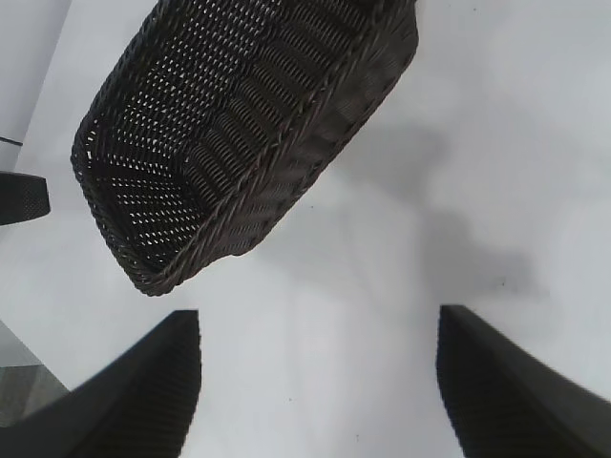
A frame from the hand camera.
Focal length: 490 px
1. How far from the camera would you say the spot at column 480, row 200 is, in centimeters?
30.3
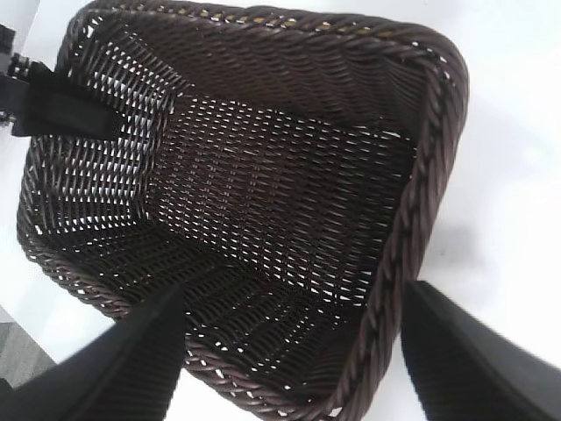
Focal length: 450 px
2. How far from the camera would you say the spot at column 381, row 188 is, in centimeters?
31.9
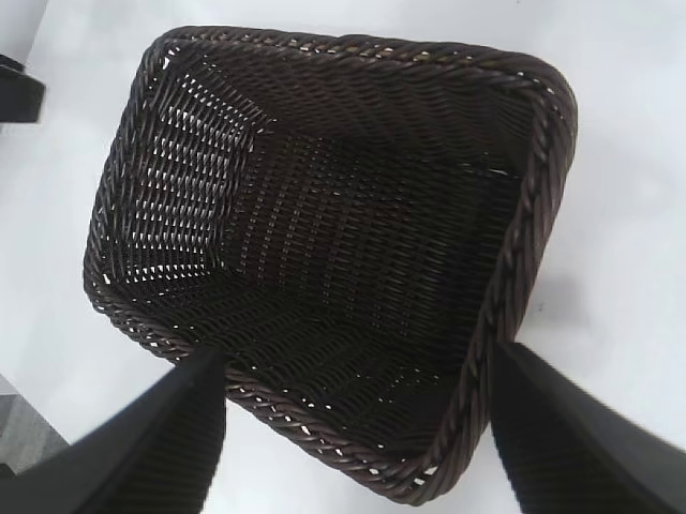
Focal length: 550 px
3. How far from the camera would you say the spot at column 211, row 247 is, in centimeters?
43.2
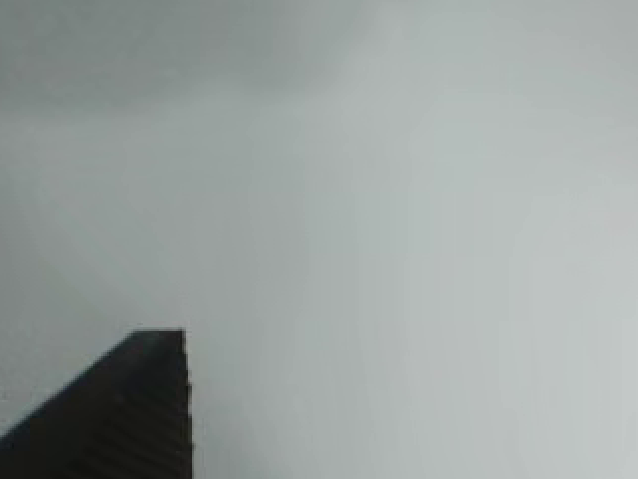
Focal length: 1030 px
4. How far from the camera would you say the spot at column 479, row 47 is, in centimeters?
25.3
